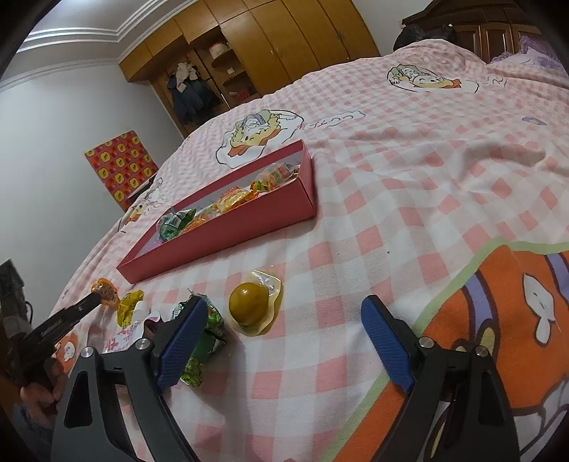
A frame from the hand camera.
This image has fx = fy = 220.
(1) please estimate depth for point (x=333, y=291)
a: 11.5 cm b: 18.6 cm
Solution: a: 11.5 cm
(2) Which one's nearer, point (x=282, y=193) or point (x=230, y=182)?
a: point (x=282, y=193) b: point (x=230, y=182)
Solution: a: point (x=282, y=193)
(3) Depth estimate for point (x=228, y=207), please.
a: 22.2 cm b: 4.3 cm c: 12.9 cm d: 7.5 cm
Solution: a: 22.2 cm
(4) the depth at point (x=242, y=162)?
a: 23.1 cm b: 32.7 cm c: 16.3 cm d: 46.4 cm
Solution: d: 46.4 cm
(5) What's the depth of point (x=188, y=338) in this frame?
a: 3.0 cm b: 4.2 cm c: 5.9 cm d: 8.3 cm
Solution: d: 8.3 cm
(6) What's the camera depth reading for point (x=329, y=127)?
a: 38.8 cm b: 21.6 cm
Solution: a: 38.8 cm
